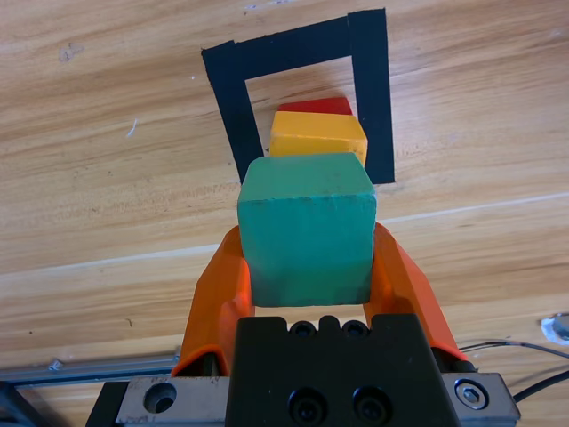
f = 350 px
[request] Verify: width of the green cube seen at (306, 226) > 2 cm? Write 1 for yes and 0 for no.
[reply] 1
[request] How far is the green cube seen at (306, 226) from me, looking through this camera? Tell me briefly.
[reply] Close to 10.3 cm.
